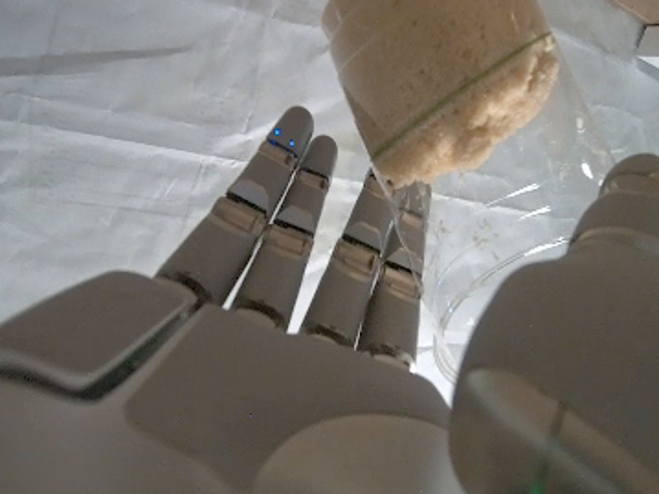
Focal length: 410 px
Of point (344, 111) and the sugar cup seen at (443, 50), nearest the camera position is the sugar cup seen at (443, 50).
Relative to the camera, point (437, 81) sits at a depth of 10.6 centimetres.
Measured from the camera, point (177, 13) is 41.2 centimetres away.
Looking at point (582, 44) and point (43, 234), the one further back is point (582, 44).
Measured from the camera, point (305, 78) is 47.4 centimetres away.
The Euclidean distance from the sugar cup seen at (443, 50) to point (344, 111) measures 41.5 centimetres.
Measured from the camera, point (182, 193) is 47.4 centimetres away.
From point (582, 44) to point (437, 81) it is 65.8 centimetres.
